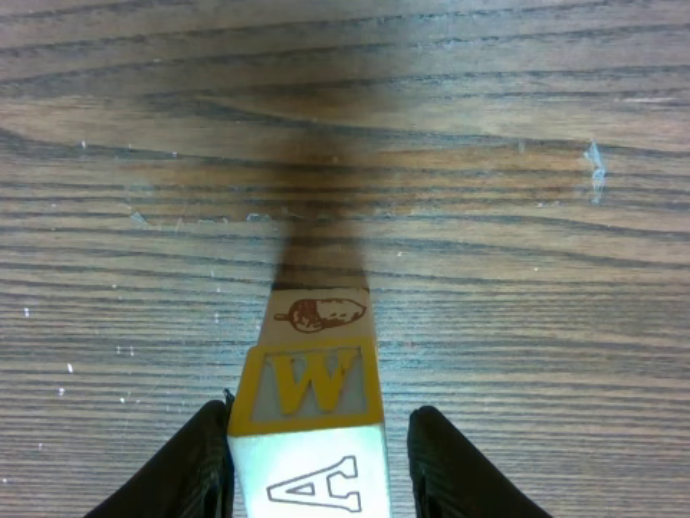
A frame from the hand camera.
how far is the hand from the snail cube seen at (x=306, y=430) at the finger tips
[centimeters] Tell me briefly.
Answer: Straight-line range from the fingertips to the snail cube seen at (x=306, y=430): 1.4 cm.
